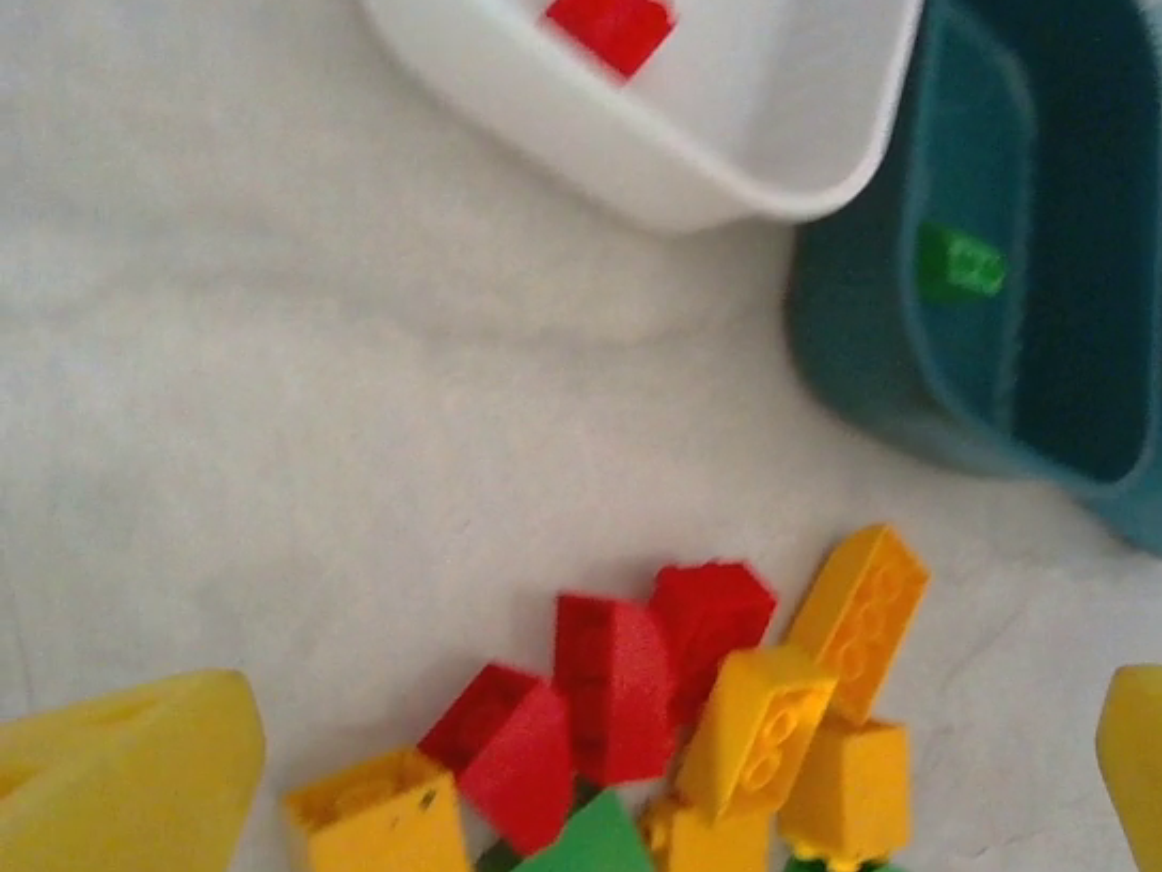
Turn this picture upside down. Is the red block at (500, 736) then on the right or left of the yellow brick at (851, 623)?
Right
If a plate must go to the right of both the red lego at (605, 9) and the yellow brick at (851, 623) in the image, which one must it go beside, the yellow brick at (851, 623) or the red lego at (605, 9)?
The yellow brick
If the image is covered over from the bottom upward, is the red block at (500, 736) hidden before the red lego at (605, 9)?
Yes
